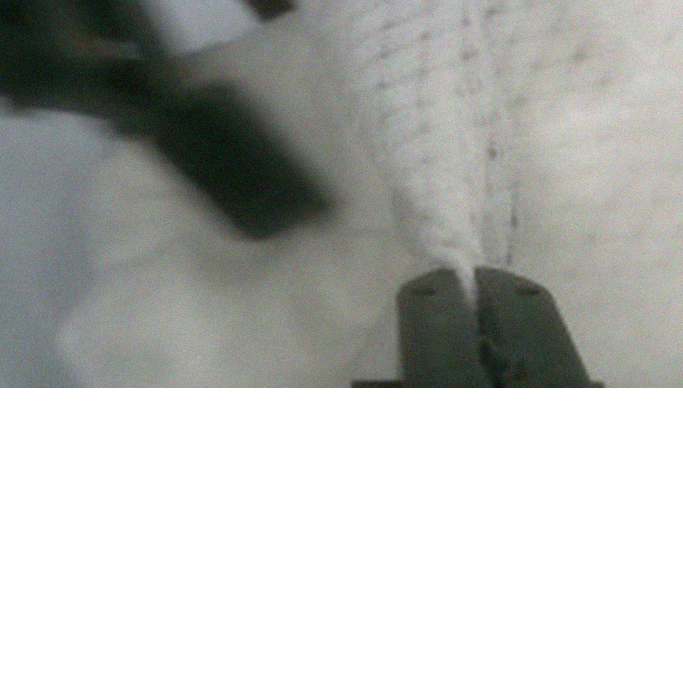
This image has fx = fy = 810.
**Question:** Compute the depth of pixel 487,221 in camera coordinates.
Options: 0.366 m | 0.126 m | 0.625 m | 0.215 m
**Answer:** 0.126 m

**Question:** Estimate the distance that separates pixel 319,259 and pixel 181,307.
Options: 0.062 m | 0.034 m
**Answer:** 0.034 m

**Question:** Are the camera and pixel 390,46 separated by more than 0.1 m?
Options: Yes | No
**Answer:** Yes

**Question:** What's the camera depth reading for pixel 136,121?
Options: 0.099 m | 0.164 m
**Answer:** 0.164 m

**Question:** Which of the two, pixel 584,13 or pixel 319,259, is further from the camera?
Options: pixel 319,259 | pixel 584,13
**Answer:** pixel 319,259

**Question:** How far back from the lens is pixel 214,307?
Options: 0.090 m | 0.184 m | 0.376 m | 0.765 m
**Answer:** 0.184 m

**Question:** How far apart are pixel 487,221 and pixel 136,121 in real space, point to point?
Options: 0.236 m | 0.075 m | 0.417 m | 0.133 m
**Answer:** 0.075 m

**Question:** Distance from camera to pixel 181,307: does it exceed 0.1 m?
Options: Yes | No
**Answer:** Yes

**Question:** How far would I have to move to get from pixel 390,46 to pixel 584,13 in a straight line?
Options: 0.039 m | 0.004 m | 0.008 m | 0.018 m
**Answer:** 0.039 m

